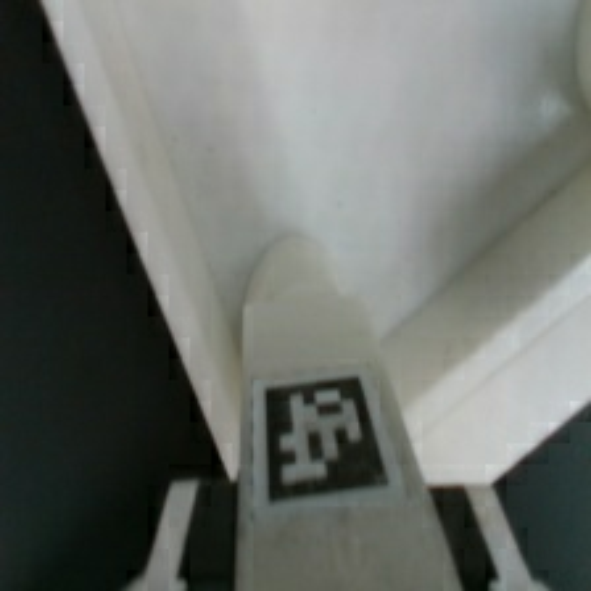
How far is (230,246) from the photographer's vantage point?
0.431 ft

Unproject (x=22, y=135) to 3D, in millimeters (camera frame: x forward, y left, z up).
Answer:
(119, 79, 25)

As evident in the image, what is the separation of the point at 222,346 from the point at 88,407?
52 millimetres

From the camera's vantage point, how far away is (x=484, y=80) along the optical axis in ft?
0.424

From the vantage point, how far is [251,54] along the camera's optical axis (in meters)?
0.120

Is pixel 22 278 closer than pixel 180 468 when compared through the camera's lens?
Yes

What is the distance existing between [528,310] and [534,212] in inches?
1.23

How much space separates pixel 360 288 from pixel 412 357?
0.021 meters

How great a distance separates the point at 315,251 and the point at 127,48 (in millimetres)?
62

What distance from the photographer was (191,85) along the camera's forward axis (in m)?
0.120

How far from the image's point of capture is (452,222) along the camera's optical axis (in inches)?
5.42

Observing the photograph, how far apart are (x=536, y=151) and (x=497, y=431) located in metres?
0.053

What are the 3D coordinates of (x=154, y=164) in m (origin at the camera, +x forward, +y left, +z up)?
(0.109, 0.038, 0.019)

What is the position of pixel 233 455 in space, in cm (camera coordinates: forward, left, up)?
(11.6, 1.9, -2.6)

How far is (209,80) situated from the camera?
0.120 m

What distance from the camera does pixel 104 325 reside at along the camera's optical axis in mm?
134

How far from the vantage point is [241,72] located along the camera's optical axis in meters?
0.121

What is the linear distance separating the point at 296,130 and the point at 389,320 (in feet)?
0.159

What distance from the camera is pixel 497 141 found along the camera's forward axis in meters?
0.134

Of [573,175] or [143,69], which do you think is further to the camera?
[573,175]

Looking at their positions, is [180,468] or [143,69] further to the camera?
[180,468]
